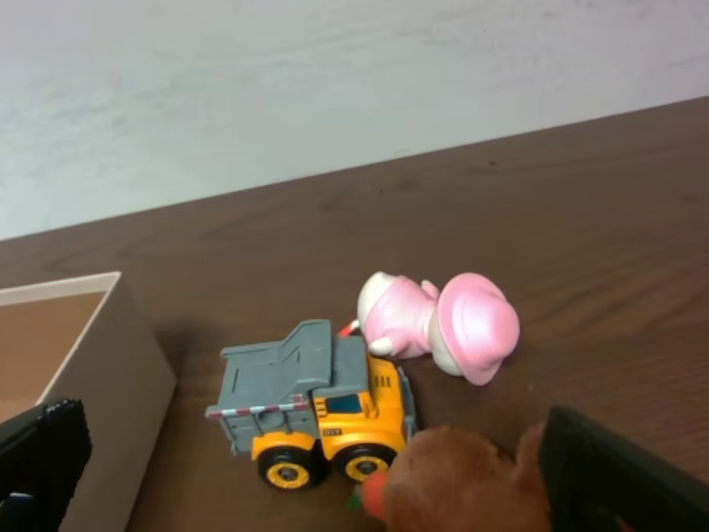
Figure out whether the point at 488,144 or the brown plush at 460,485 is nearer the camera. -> That's the brown plush at 460,485.
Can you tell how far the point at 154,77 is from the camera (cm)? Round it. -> Approximately 52 cm.
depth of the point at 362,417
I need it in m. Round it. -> Around 0.24 m.
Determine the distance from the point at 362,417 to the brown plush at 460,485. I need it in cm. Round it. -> Roughly 7 cm in a straight line.
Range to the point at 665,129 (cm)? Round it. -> Approximately 56 cm.
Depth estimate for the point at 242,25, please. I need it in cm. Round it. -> Depth: 50 cm.
